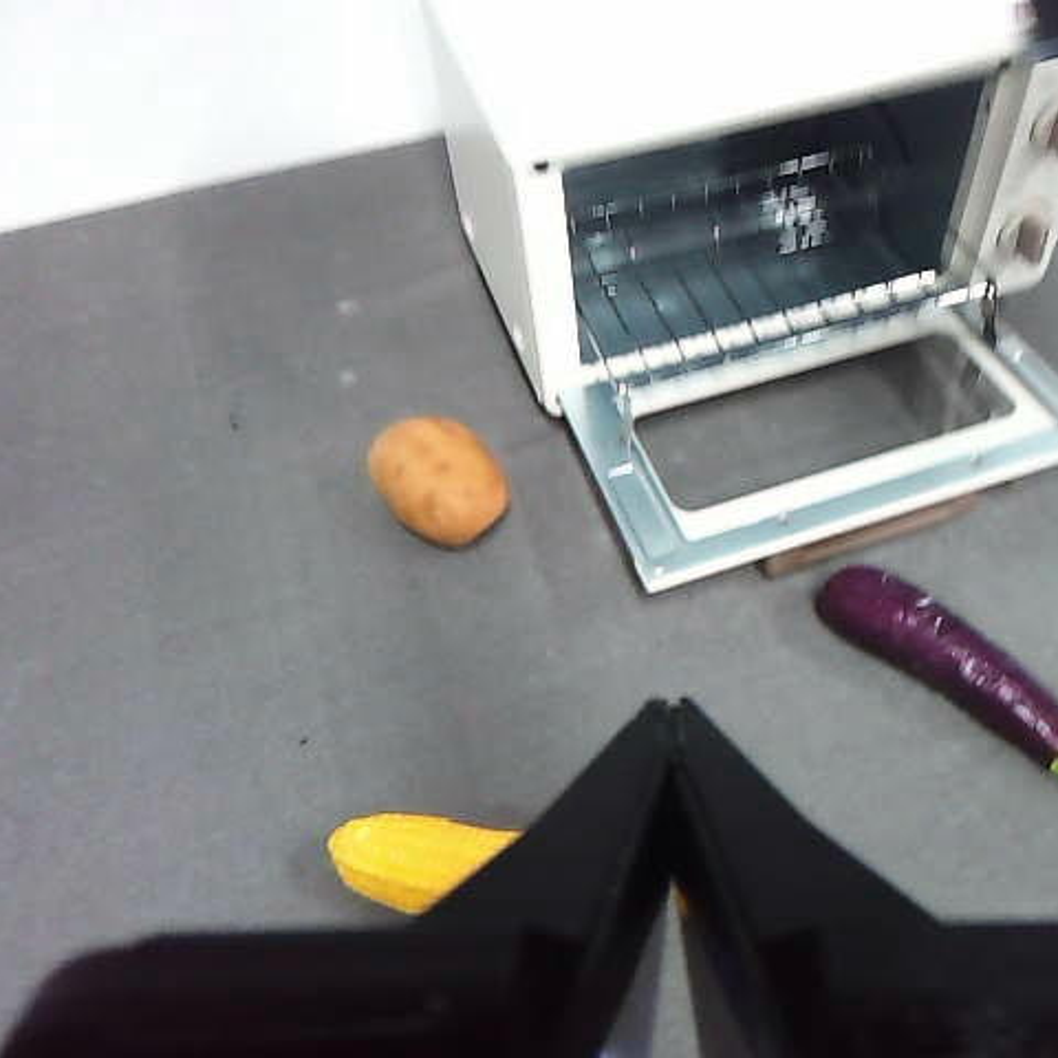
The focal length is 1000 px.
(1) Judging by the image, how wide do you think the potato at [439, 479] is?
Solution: 63 mm.
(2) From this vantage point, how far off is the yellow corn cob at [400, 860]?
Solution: 434 mm.
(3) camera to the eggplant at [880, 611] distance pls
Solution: 521 mm.
